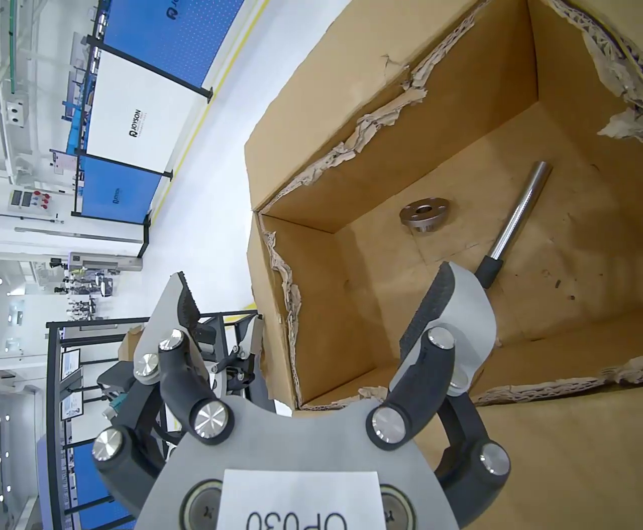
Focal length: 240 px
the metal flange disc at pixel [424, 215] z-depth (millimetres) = 289
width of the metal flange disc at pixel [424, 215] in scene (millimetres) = 58
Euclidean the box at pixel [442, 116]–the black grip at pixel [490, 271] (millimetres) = 169
